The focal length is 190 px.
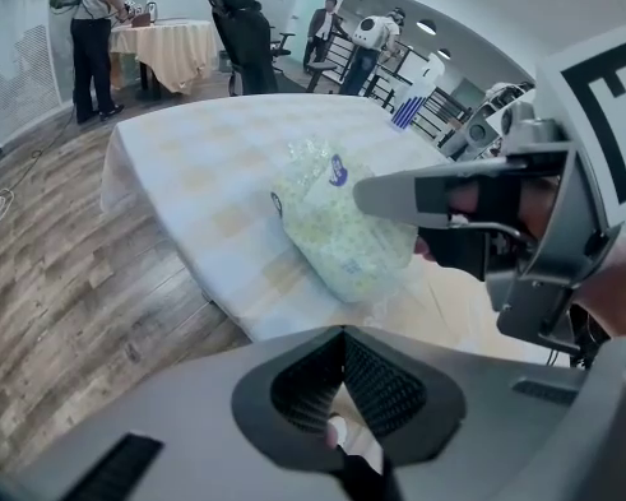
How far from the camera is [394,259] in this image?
0.14 m

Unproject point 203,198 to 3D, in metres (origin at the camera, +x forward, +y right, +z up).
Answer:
(0.182, -0.112, 0.051)

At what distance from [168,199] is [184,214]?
0.03 m

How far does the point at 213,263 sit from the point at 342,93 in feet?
10.24

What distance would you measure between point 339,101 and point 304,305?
592mm

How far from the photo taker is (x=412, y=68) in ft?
5.87

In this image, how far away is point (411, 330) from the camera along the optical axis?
181 mm

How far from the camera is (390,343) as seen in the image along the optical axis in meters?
0.08

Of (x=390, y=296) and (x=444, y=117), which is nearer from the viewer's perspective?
(x=390, y=296)

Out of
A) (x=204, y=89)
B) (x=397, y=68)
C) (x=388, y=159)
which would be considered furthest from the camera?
(x=397, y=68)

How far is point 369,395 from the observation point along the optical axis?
80 mm

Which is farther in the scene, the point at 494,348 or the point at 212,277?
the point at 494,348

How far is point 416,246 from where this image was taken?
0.449 feet

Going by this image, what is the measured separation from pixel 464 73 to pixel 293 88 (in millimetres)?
3671

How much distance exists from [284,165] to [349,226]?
15.6 centimetres

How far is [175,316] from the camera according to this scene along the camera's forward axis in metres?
0.75

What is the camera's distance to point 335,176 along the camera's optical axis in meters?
0.14

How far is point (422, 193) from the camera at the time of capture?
0.272ft

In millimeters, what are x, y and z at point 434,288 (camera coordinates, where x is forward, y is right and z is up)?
(222, 157, -53)

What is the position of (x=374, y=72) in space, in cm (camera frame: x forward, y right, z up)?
(204.1, 80.4, 260.6)

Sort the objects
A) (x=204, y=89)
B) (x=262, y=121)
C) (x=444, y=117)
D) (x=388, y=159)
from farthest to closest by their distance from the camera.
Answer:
(x=444, y=117)
(x=204, y=89)
(x=388, y=159)
(x=262, y=121)

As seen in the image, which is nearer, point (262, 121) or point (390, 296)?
point (390, 296)

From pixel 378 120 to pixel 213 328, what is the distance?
1.00 meters
